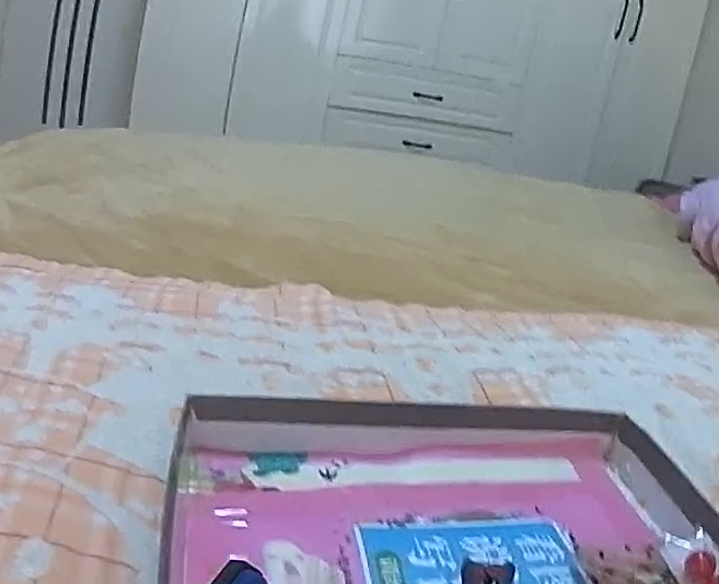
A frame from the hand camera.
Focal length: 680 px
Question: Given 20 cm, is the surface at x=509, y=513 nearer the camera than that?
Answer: no

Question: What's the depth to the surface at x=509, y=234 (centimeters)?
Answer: roughly 111.1 cm

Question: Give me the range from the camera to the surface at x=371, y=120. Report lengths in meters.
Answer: roughly 2.709 m

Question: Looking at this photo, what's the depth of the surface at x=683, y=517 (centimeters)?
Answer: roughly 36.5 cm

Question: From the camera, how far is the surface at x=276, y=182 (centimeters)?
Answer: roughly 122.2 cm

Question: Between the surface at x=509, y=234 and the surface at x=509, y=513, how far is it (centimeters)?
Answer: roughly 77.9 cm

